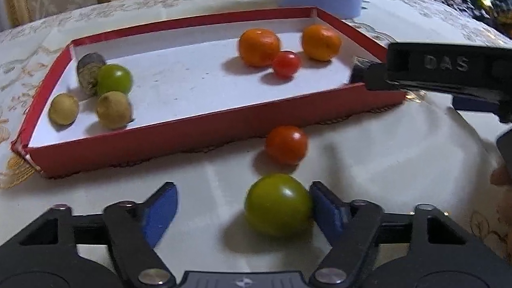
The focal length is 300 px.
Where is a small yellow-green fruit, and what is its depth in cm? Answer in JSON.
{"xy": [64, 108], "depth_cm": 21.9}
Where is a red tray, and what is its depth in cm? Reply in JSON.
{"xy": [193, 95], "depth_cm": 26.5}
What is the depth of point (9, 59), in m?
0.374
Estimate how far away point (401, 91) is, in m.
0.242
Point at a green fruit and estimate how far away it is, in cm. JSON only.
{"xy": [278, 206], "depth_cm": 13.9}
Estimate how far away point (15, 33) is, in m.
0.493
